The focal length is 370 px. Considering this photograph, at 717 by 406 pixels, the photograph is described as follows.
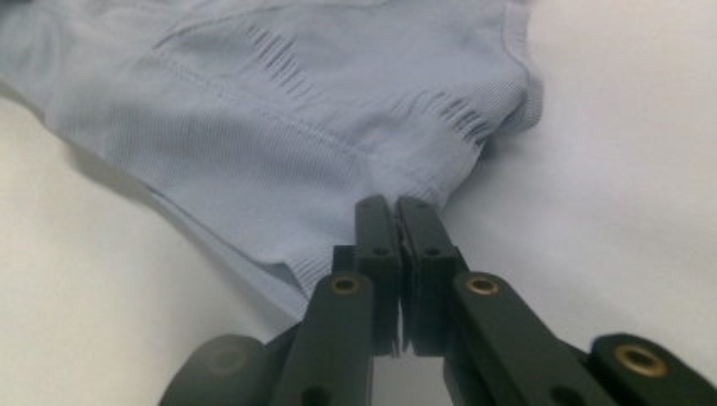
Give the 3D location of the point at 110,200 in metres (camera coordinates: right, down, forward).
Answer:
(-0.121, -0.001, 0.180)

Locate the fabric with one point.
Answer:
(279, 109)

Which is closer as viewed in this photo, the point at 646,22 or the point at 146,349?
the point at 146,349

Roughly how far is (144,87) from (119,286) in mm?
89

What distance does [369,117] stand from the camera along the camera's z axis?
144mm

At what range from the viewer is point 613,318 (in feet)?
0.43

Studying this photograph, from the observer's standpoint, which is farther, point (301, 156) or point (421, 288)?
point (301, 156)

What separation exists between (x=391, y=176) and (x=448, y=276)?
5.6 cm

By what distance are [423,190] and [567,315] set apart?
0.07 meters

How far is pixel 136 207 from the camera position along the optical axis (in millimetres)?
177

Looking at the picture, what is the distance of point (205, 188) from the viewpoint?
0.16 meters

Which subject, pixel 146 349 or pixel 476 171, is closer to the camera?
pixel 146 349

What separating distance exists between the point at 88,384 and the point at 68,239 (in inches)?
2.79

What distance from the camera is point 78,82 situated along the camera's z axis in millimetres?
171

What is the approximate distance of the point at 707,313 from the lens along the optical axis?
0.13 m

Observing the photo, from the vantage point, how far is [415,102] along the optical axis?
144 millimetres

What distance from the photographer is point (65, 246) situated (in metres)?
0.17

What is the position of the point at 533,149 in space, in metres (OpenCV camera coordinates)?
(0.085, -0.026, 0.178)
